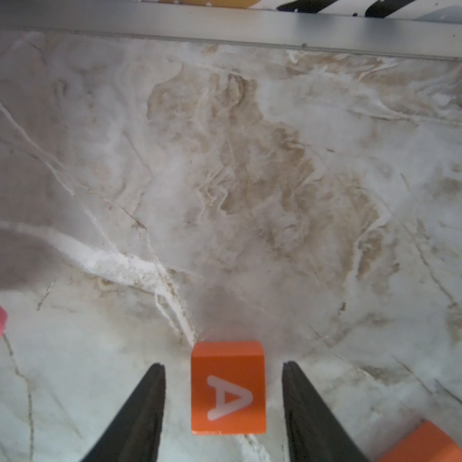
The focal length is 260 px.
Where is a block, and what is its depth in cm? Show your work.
Pixel: (228, 364)
Edges: (191, 388), (265, 387)
Span in the image = √((265 − 191)² + (388 − 387)²) = 74 px
True span ≈ 3.0 cm
Distance from the camera = focal length × true span ÷ span in the image = 260 × 3.0 ÷ 74 = 10.5 cm
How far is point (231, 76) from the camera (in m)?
0.13
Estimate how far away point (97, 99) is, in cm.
13.0
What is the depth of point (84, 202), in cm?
12.5
